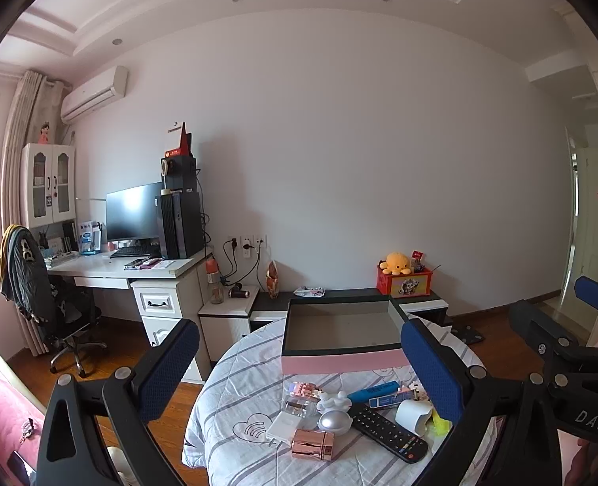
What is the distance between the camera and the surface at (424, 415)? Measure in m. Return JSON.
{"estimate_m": 0.265}
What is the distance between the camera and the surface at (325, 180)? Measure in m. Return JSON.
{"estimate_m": 1.514}
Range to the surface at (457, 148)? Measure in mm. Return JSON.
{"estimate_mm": 1455}
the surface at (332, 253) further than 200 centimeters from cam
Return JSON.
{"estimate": false}
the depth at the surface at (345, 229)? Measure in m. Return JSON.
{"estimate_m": 1.566}
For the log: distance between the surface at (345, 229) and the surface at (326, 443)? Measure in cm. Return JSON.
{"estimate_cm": 140.5}
